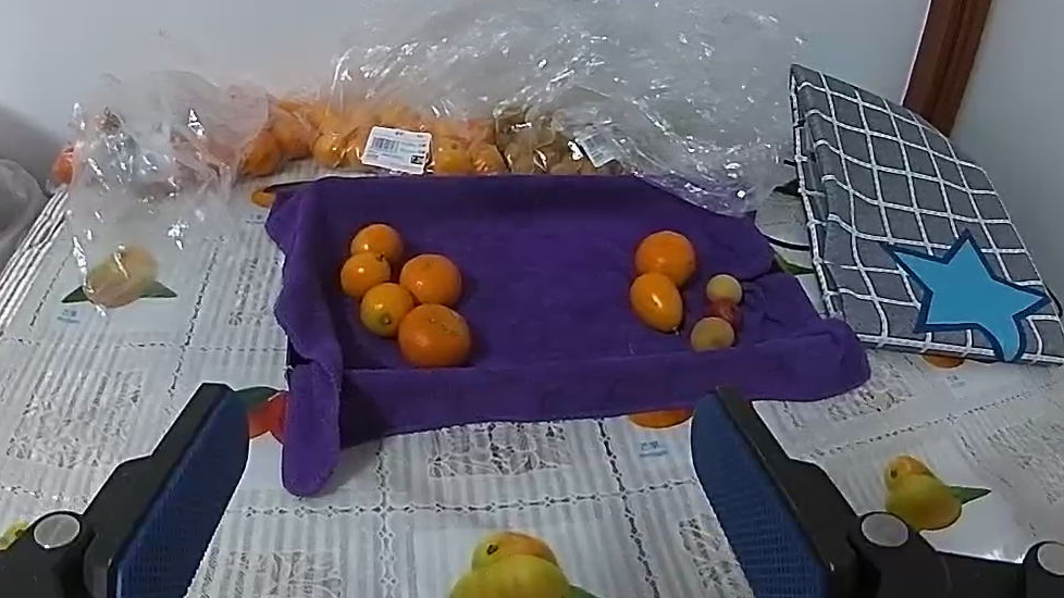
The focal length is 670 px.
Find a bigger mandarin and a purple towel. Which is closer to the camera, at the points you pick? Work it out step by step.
Bigger mandarin: at (435, 336), depth ≈ 37.3 cm
Purple towel: at (537, 248), depth ≈ 49.5 cm
Comparison: 37.3 < 49.5
Answer: bigger mandarin
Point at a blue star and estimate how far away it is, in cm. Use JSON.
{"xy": [961, 293], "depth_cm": 43.1}
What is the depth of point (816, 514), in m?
0.073
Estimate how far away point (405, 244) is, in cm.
49.0
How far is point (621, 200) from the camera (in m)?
0.527
